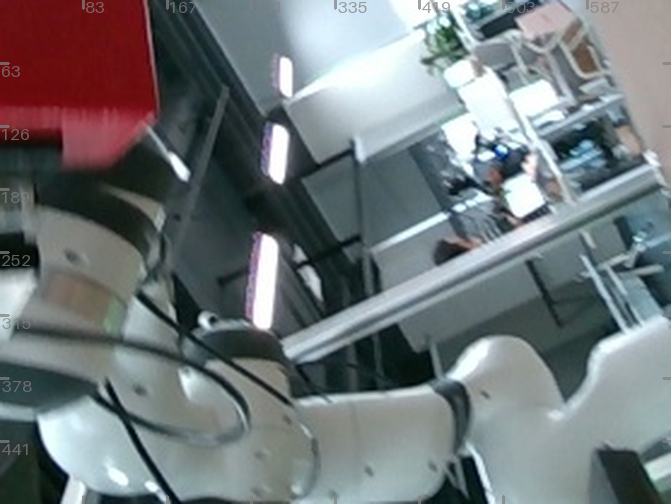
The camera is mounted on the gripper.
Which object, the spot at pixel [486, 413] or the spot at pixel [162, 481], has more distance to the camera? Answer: The spot at pixel [486, 413].
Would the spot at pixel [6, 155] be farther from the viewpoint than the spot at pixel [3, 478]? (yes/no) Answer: Yes.
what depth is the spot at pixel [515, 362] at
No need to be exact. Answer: Approx. 1.03 m.
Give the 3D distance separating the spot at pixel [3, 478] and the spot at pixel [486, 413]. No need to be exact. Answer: Approx. 0.88 m.
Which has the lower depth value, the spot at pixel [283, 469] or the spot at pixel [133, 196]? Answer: The spot at pixel [133, 196].
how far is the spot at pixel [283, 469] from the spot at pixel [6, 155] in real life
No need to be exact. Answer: Approx. 0.61 m.
